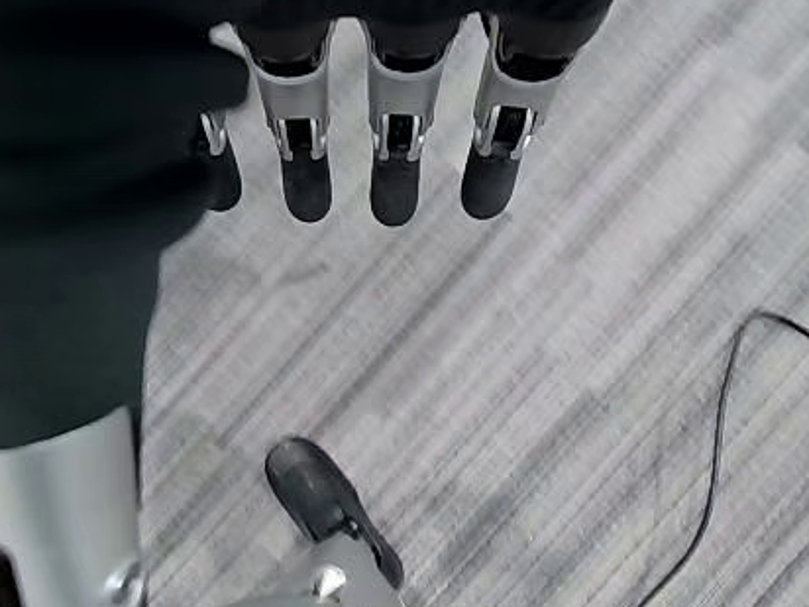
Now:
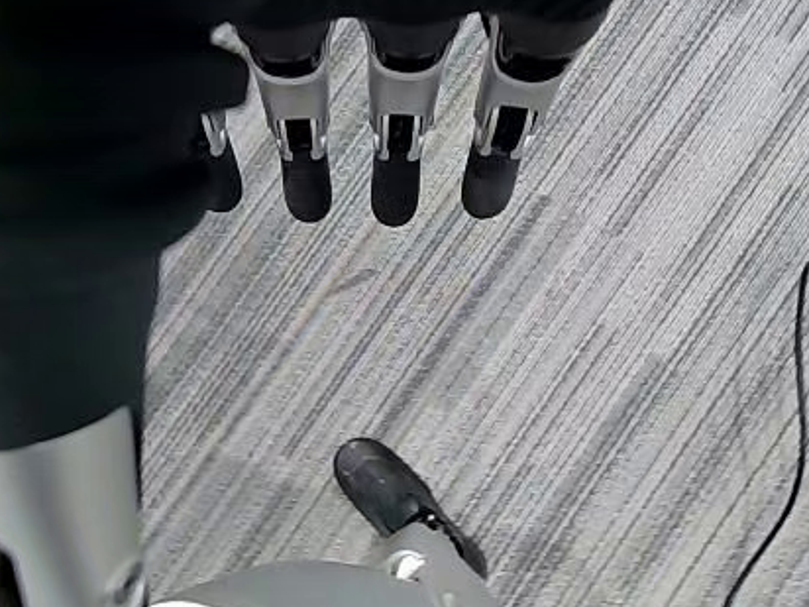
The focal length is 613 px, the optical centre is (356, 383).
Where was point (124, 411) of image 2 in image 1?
on the gripper
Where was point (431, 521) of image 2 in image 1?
[354, 531]
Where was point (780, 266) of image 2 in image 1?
[722, 315]
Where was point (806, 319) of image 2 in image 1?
[737, 371]
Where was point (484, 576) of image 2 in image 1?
[398, 586]
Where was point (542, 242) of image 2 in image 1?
[500, 260]
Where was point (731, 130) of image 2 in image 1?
[698, 171]
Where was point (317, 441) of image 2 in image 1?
[252, 434]
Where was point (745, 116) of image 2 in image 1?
[714, 159]
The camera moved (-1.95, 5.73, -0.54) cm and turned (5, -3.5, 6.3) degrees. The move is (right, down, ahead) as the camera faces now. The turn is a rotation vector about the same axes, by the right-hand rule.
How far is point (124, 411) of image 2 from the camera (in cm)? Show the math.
Match in image 1: it moves with the camera, so can't triangulate
Estimated depth ≈ 6.8 cm
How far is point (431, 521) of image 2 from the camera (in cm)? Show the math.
Match in image 1: (354, 531)
Lens distortion: small
Without the rotation = (354, 531) rotated by (-5, 3.5, -6.3) degrees = (412, 587)
Shift in y = 587 − 521 = 66 px
Pixels from centre = 587 − 383 = 204 px
Depth = (focal length × move down − pixels from centre × move ahead) / shift = (613 × 5.73 − 204 × (-0.54)) / 66 = (3512.49 − (-110.16)) / 66 = 3622.65 / 66 = 54.9 cm
